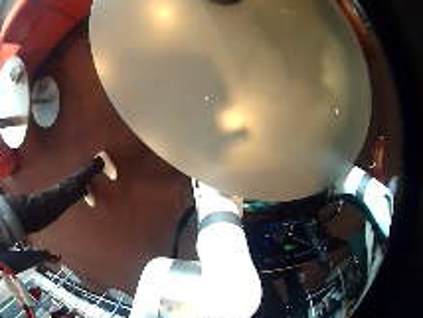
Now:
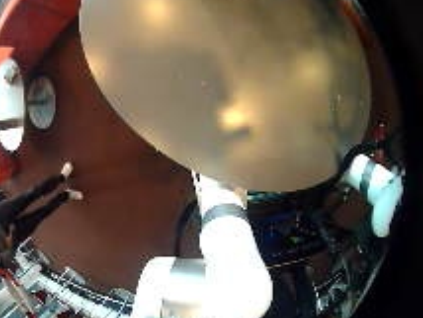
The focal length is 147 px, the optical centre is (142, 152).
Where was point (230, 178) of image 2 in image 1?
[227, 186]
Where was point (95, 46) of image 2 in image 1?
[100, 47]
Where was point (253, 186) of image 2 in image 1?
[250, 194]
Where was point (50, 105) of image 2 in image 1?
[53, 105]
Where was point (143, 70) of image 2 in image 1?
[148, 77]
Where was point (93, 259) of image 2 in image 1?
[90, 259]
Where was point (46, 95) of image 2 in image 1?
[49, 95]
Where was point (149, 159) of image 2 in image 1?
[149, 162]
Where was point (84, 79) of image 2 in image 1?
[87, 80]
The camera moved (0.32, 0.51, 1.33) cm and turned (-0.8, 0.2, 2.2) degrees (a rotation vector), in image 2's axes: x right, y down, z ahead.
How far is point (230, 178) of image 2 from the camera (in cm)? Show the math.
In image 1: (227, 186)
Lens distortion: too large to triangulate
Depth ≈ 27.7 cm
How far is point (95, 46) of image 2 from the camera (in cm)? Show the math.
In image 1: (100, 47)
Lens distortion: too large to triangulate
Depth ≈ 29.6 cm
